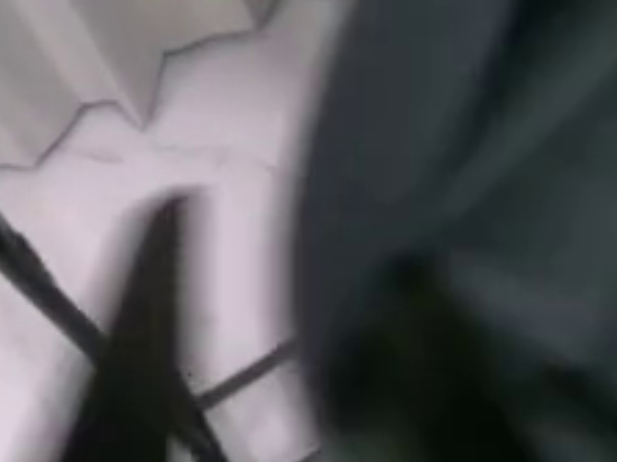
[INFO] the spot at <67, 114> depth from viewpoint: 142.4 cm
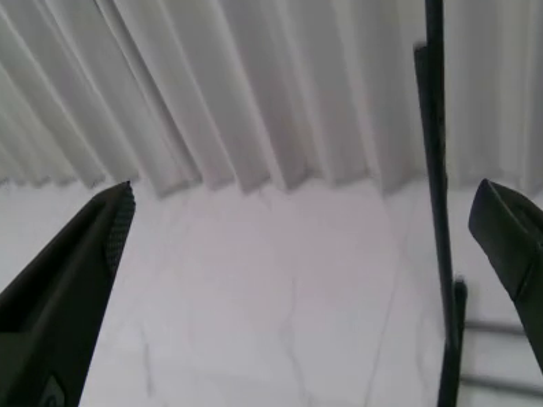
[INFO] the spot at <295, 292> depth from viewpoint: 126.9 cm
